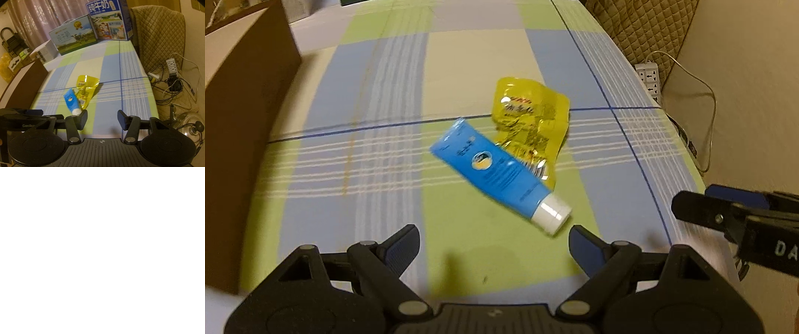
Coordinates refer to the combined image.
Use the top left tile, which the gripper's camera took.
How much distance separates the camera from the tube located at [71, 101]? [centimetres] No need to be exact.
30 centimetres
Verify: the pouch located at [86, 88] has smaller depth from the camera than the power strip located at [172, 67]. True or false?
true
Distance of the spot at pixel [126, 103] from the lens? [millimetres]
253 millimetres
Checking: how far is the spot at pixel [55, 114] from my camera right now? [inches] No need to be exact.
12 inches
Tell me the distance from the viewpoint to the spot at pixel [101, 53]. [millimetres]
465 millimetres
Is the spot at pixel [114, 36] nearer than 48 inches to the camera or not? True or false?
true
